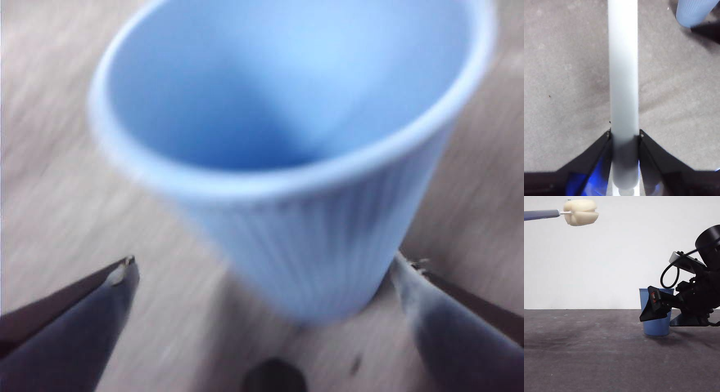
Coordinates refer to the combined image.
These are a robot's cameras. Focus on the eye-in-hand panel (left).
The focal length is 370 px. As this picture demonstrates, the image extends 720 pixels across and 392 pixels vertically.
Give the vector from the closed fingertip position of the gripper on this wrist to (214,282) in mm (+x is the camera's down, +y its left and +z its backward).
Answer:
(13, 24, -30)

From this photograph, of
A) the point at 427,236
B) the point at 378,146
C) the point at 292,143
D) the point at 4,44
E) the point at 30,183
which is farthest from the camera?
the point at 4,44

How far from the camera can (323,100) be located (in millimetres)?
121

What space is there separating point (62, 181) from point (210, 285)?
0.399 feet

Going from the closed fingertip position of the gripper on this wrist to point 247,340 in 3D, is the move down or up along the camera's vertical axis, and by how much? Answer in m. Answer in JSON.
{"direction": "down", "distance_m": 0.032}

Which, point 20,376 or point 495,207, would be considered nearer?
point 20,376

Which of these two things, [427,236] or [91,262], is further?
[91,262]

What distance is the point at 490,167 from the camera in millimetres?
172

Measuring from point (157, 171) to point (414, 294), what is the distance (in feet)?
0.31

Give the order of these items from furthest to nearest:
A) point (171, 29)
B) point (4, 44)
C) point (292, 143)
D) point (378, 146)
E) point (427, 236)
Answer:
point (4, 44)
point (427, 236)
point (292, 143)
point (171, 29)
point (378, 146)

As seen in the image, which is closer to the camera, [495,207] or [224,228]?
[224,228]

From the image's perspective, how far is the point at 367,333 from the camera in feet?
0.46

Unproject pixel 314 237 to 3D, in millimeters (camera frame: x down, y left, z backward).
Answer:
(8, -9, -70)

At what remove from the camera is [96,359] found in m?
0.10

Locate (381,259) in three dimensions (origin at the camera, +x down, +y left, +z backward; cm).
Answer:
(1.7, -3.0, -9.9)

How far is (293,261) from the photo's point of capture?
8.1 cm

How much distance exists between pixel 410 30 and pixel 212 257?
4.85 inches

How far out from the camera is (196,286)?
16.4 centimetres

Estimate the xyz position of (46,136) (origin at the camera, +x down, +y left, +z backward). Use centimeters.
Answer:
(-3.9, 14.8, -24.8)

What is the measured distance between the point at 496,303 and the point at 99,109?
14.6cm

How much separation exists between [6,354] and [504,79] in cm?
24.0

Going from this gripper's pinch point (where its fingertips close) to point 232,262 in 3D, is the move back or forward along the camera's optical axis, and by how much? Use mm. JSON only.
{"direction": "back", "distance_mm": 34}

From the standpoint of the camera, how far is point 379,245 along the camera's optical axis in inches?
3.44

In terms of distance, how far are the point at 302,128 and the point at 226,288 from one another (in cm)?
7.7

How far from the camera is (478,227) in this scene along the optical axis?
15.6 cm

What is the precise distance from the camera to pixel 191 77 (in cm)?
10.2

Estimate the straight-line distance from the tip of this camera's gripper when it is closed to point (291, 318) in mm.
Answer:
29
